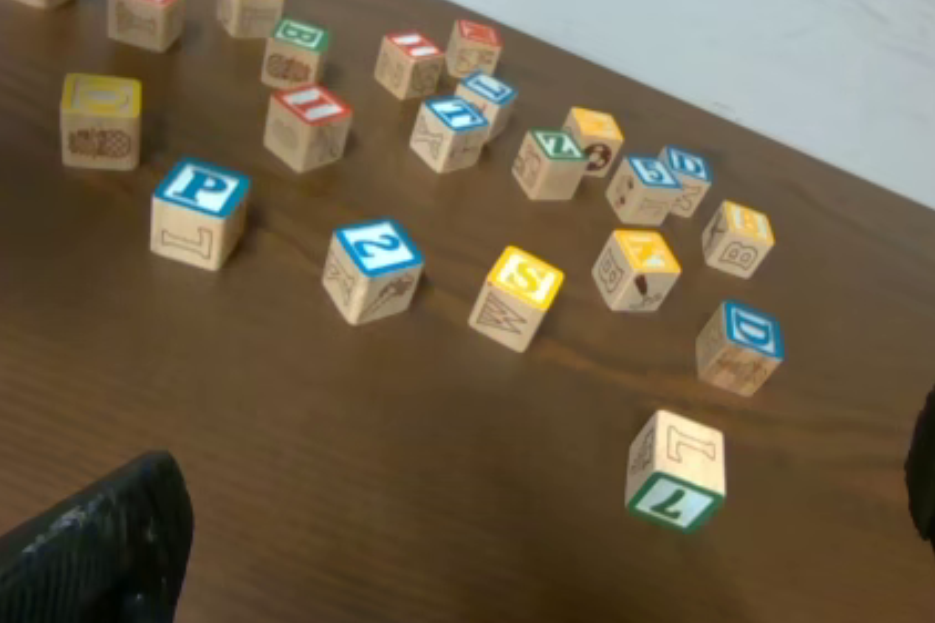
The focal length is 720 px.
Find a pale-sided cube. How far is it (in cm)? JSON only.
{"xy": [375, 260], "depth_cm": 29.7}
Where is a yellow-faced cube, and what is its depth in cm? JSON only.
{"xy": [523, 282], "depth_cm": 31.9}
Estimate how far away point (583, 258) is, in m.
0.400
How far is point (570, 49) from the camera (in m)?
0.606
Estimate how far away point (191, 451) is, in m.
0.243
